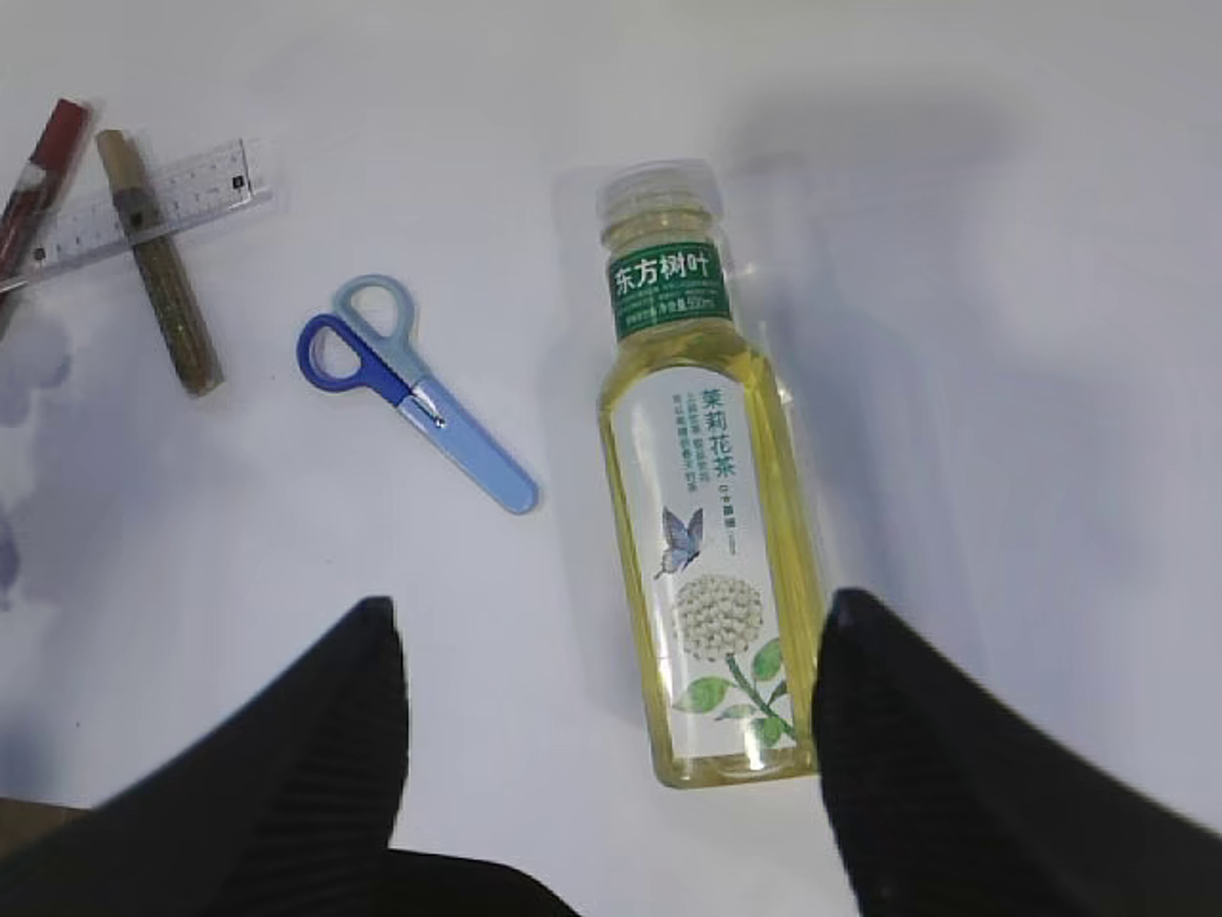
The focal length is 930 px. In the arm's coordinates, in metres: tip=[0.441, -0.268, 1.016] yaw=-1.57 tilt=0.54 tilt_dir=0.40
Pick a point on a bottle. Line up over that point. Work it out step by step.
Bottle: at (705, 541)
Spot straight below the gripper: (723, 542)
Gap right in the picture ≈ -0.006 m
Gap up in the picture ≈ 0.000 m
Picture right, in the arm's axes = (cos(yaw), sin(yaw)) = (cos(-1.57), sin(-1.57)) = (0.001, -1.000)
Picture up, in the arm's axes = (-sin(yaw), cos(yaw)) = (1.000, 0.001)
Move = gap right · picture right + gap up · picture up = -0.006 · (0.001, -1.000) + 0.000 · (1.000, 0.001) = (0.000, 0.006) m
New position = tip + move = (0.441, -0.268) + (0.000, 0.006) = (0.441, -0.262) m
Length of the move = √(0.000² + 0.006²) = 0.006 m
Lined up to begin with (within 0.02 m)? 0.006 < 0.02, so yes
